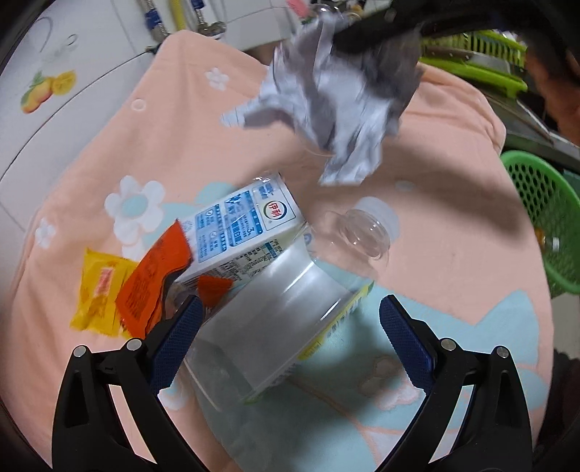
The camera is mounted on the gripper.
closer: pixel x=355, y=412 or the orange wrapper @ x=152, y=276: Pixel x=355, y=412.
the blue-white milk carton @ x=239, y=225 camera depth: 15.9 cm.
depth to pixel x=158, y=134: 27.0 cm.
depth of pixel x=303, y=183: 22.7 cm.
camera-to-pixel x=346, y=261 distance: 16.7 cm.
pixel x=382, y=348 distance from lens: 12.4 cm.
